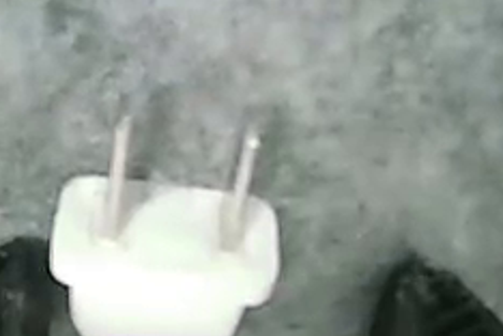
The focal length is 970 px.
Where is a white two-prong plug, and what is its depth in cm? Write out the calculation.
Pixel: (162, 266)
Endpoints: (71, 305), (278, 255)
Apparent size = sqrt((278 - 71)^2 + (305 - 255)^2) = 213 px
Real size ≈ 2.4 cm
Depth = focal length * real size / apparent size = 970 * 2.4 / 213 = 10.9 cm
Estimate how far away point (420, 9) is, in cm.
10.2
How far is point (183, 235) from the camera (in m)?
0.110
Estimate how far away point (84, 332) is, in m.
0.113
